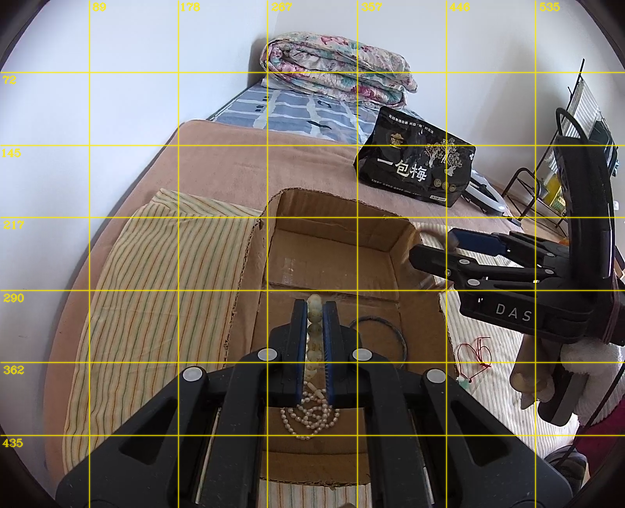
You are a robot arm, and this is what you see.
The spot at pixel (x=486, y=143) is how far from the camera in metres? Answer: 1.512 m
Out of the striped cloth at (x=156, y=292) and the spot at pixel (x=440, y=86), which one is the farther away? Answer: the spot at pixel (x=440, y=86)
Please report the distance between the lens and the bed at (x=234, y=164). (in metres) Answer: 0.383 m
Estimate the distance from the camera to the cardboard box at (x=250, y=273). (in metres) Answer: 0.189 m
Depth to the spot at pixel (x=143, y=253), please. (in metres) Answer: 0.221 m
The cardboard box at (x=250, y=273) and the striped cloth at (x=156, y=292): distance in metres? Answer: 0.108 m
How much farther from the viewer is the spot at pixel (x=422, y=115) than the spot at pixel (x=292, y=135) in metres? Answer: 0.923 m
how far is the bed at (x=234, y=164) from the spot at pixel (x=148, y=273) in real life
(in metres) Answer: 0.246 m
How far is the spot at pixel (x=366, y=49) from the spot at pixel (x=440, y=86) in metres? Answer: 0.838 m
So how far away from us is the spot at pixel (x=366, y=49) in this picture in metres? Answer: 0.785 m
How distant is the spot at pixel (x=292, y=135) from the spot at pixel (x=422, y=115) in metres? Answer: 1.425 m
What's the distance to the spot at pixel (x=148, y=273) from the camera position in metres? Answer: 0.209 m
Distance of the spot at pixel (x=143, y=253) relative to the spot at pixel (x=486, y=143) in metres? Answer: 2.281 m
